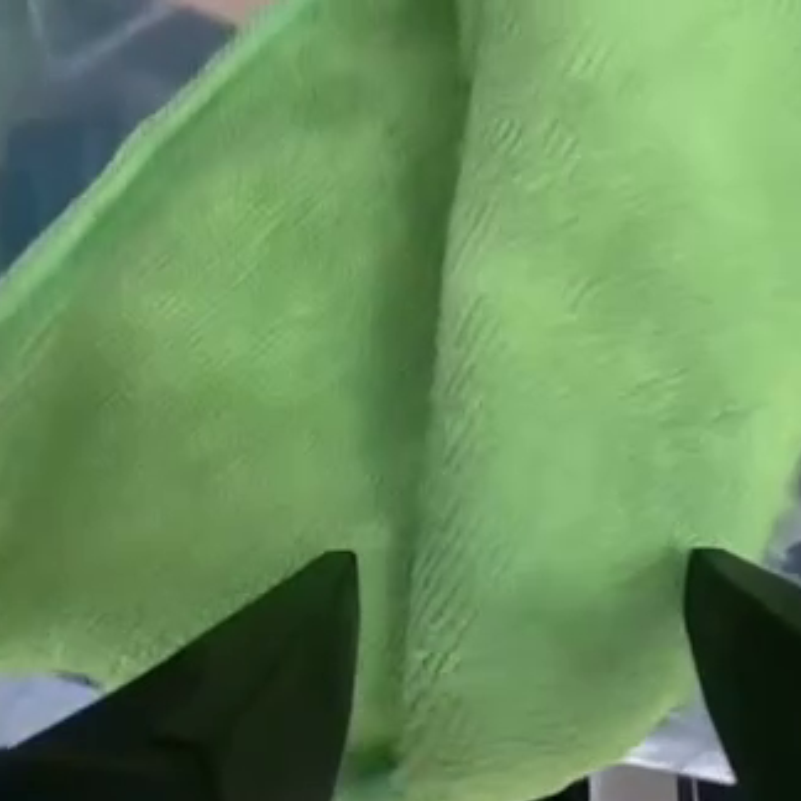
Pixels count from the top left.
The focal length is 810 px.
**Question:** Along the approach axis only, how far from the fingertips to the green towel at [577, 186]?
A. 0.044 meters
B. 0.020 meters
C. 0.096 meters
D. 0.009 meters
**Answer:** B.

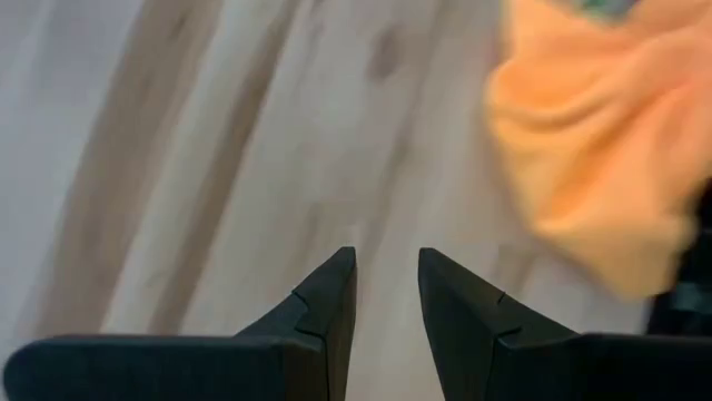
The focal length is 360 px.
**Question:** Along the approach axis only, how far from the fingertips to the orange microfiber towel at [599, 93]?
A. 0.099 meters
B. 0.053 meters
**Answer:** A.

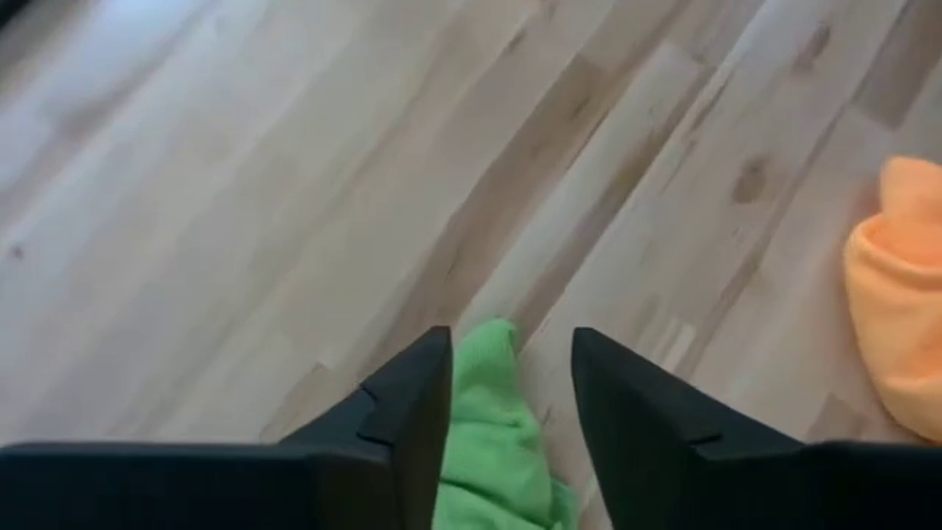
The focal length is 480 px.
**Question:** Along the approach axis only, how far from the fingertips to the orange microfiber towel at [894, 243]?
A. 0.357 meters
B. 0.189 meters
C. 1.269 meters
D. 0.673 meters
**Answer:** B.

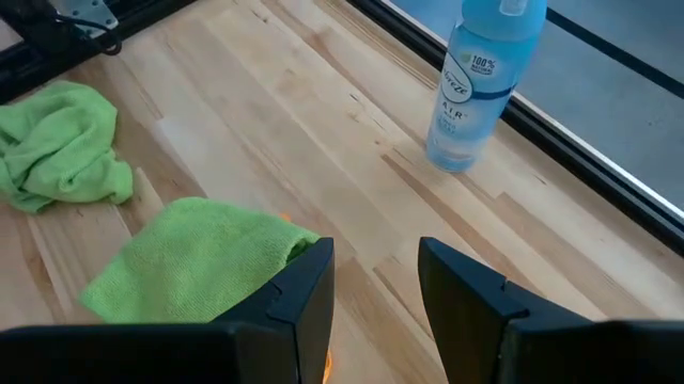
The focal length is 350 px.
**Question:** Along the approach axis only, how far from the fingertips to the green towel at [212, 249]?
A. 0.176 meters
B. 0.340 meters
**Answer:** A.

